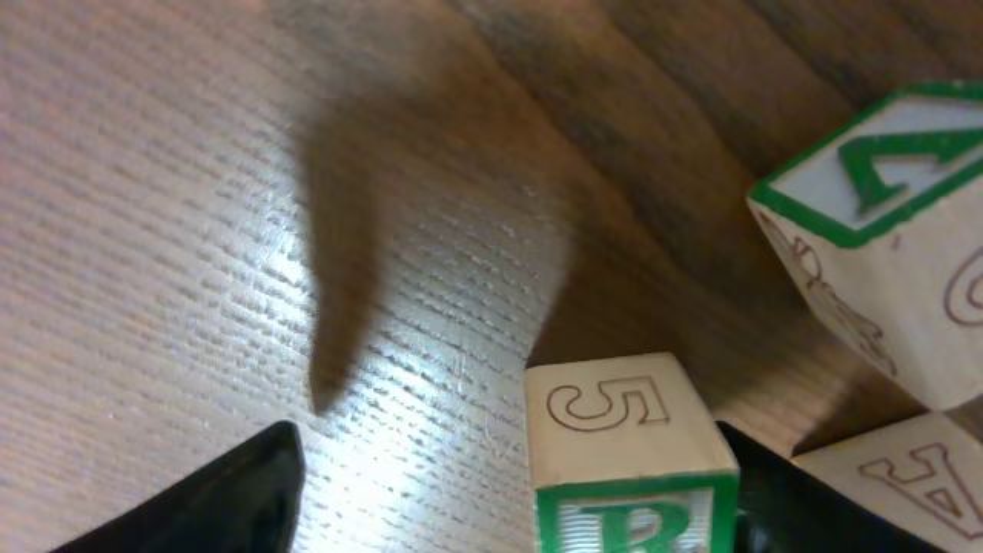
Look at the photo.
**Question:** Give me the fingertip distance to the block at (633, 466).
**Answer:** About 32 millimeters

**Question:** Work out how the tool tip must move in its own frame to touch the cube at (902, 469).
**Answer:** 78 millimeters to the right; 2 millimeters down; 2 millimeters back

